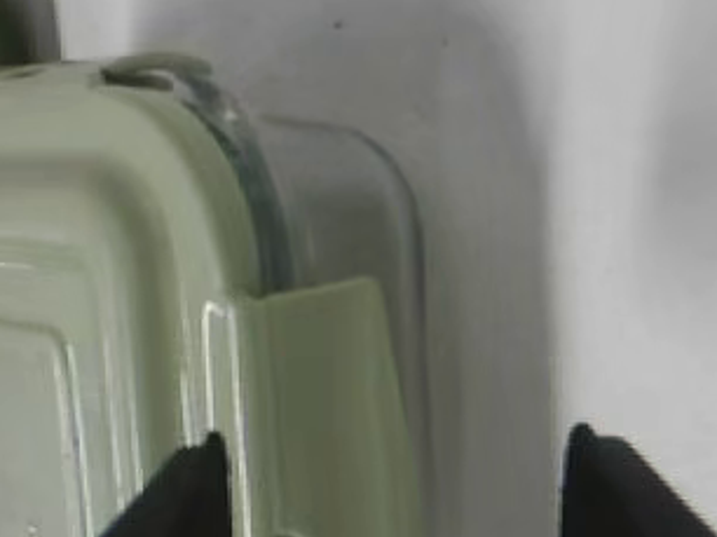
In the real scene, the surface at <354, 336> and the surface at <399, 8> are separated by 6 cm, point to point.
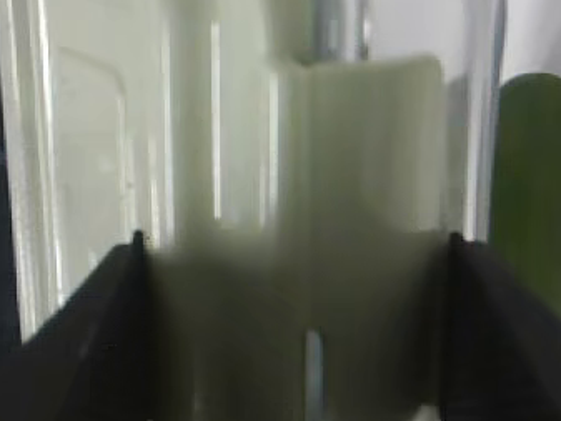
In the real scene, the surface at <215, 298> and the surface at <173, 400> are separated by 2 cm, point to point.
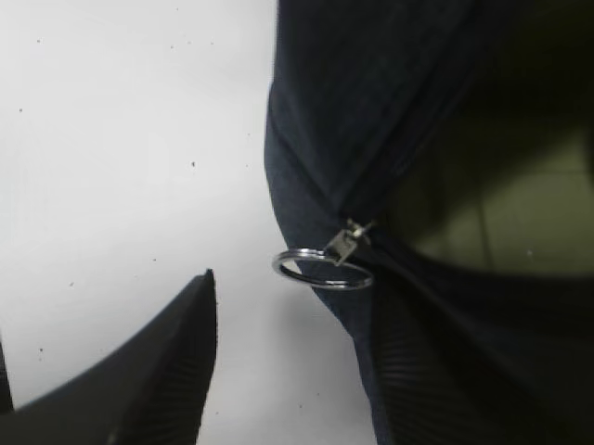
In the real scene, the surface at <151, 144> and the surface at <143, 291> are separated by 7 cm, point to point.
